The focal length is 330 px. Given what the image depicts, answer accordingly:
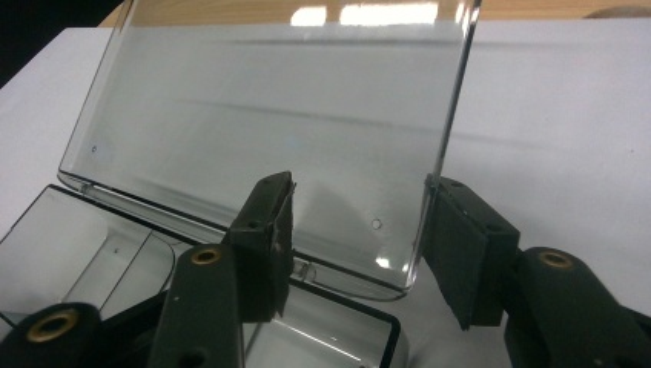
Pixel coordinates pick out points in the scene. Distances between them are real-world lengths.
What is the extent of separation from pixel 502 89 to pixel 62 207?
0.759ft

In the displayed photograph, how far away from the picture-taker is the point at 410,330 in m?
0.123

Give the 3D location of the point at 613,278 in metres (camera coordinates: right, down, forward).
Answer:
(0.098, 0.032, 0.113)

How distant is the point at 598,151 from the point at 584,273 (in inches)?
4.04

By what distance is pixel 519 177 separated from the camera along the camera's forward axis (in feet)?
0.462

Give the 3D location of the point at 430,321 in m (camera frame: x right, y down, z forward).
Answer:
(0.039, 0.051, 0.123)

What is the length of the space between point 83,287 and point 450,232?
0.642 feet

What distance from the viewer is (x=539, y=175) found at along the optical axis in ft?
0.454

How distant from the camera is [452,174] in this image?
0.150 m

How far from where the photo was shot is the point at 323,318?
0.133 metres

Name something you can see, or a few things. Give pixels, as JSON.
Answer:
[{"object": "raised lid", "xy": [267, 115]}]

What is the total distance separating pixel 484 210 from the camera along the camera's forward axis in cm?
7.8

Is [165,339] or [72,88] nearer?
[165,339]

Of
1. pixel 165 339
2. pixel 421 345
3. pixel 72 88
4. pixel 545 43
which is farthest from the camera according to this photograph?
pixel 72 88

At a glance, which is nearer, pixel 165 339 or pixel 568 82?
pixel 165 339

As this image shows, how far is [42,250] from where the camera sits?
0.545ft

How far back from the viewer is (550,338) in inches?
2.00

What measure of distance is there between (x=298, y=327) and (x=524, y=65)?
6.64 inches
